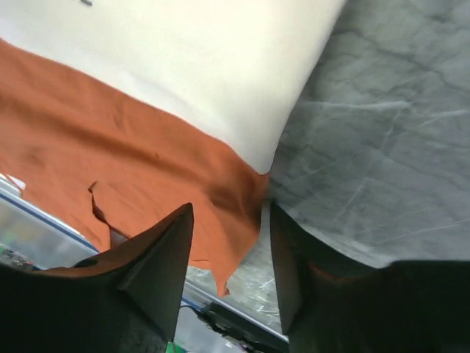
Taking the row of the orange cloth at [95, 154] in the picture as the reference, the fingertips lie below it.
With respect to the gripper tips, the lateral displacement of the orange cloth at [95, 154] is 8.2 centimetres left.
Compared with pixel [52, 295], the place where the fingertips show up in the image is higher.
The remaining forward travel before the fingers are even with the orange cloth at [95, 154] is 3.8 centimetres.
